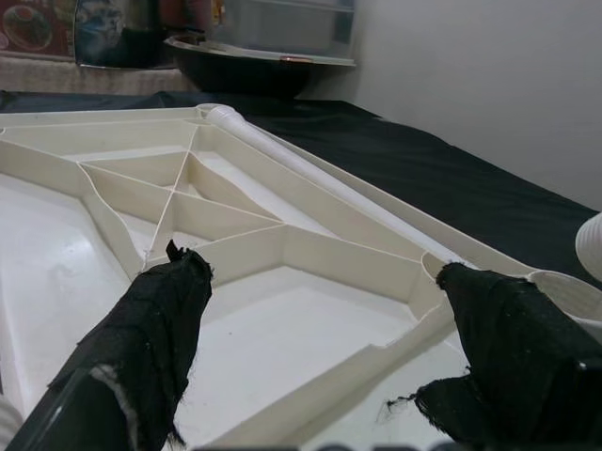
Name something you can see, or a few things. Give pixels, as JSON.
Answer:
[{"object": "dark bowl", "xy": [245, 66]}]

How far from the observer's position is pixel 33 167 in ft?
1.068

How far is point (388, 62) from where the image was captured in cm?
81.3

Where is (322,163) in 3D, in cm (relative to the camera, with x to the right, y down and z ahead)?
(1.6, -6.2, 37.4)

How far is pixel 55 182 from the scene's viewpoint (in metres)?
0.315

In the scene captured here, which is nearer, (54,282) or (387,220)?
(54,282)

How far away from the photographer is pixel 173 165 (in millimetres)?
366

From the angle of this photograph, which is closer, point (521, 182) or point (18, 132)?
point (18, 132)

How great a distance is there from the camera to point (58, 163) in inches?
12.43

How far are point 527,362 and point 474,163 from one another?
0.631 m

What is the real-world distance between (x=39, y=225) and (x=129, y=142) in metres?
0.183

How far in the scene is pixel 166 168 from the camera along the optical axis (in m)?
0.362

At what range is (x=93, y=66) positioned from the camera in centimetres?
89.8

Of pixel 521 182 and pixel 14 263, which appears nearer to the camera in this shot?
pixel 14 263

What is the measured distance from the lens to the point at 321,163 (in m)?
0.375

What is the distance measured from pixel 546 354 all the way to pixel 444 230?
24.3cm

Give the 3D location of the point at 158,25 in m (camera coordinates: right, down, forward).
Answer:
(-0.382, -0.521, 0.979)

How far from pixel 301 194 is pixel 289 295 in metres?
0.126
